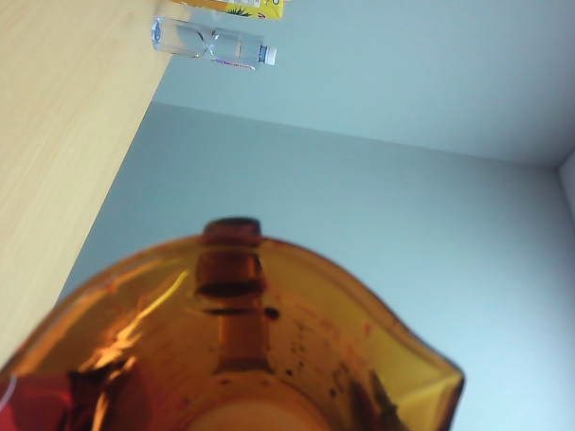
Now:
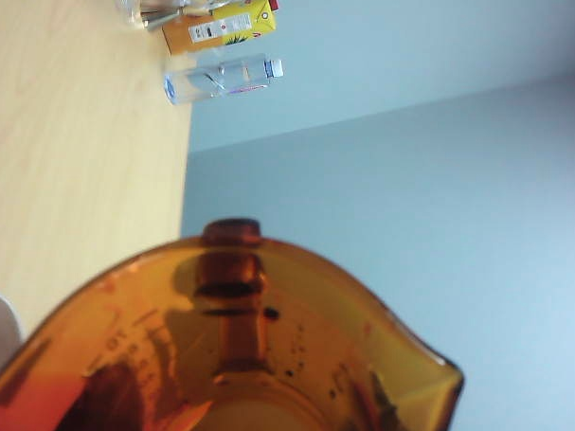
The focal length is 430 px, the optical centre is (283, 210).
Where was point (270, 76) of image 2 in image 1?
[261, 61]
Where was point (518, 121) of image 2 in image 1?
[452, 188]
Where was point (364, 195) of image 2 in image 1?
[298, 205]
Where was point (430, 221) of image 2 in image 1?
[349, 249]
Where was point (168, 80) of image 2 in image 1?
[157, 23]
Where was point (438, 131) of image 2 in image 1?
[383, 171]
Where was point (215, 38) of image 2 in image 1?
[220, 2]
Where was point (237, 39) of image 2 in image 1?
[241, 12]
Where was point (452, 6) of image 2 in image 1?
[435, 64]
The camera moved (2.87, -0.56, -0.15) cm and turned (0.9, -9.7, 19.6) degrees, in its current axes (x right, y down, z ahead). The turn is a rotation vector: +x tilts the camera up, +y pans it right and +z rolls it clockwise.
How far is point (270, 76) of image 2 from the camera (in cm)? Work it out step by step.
Same point in image 1: (261, 61)
Lens distortion: small
With the camera's turn undone = (261, 61) rotated by (-0.9, 9.7, -19.6) degrees = (285, 73)
Disparity in x = 285 - 270 = 15 px
Pixels from centre = 285 - 283 = 2 px
Depth = (focal length × move right - pixels from centre × move ahead) / disparity = (430 × 2.87 - 2 × (-0.15)) / 15 = (1234.1 - (-0.3)) / 15 = 1234.4 / 15 = 82.3 cm
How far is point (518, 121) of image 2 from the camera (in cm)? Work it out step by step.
Same point in image 1: (452, 188)
Lens distortion: small
With the camera's turn undone = (452, 188) rotated by (-0.9, 9.7, -19.6) degrees = (523, 120)
Disparity in x = 523 - 518 = 5 px, too small to triangulate
Depth by eye ≈ 225.3 cm
